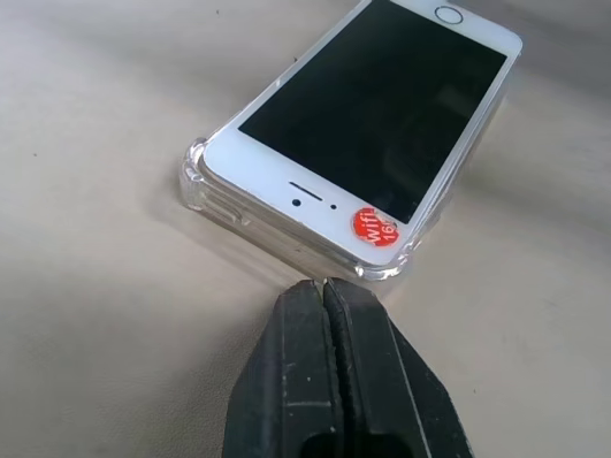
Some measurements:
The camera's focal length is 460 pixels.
**I'm about to grab the red sticker at (375, 229). How wide is it?**
I'd say 11mm.

**Measure the white smartphone at (350, 146) to the red sticker at (375, 229), straight line.**
Straight line: 27mm.

